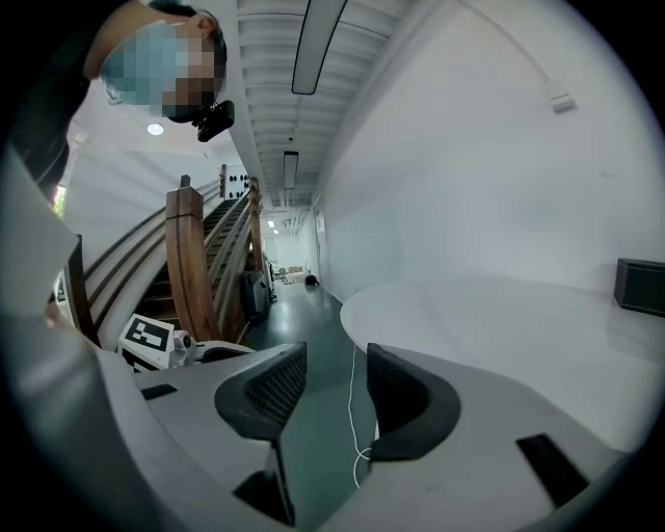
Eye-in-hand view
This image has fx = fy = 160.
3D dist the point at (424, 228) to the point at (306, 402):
1290 millimeters.
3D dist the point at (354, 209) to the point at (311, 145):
1506 millimeters.
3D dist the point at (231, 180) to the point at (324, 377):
7084 millimeters.
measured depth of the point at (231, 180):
5056 millimeters.
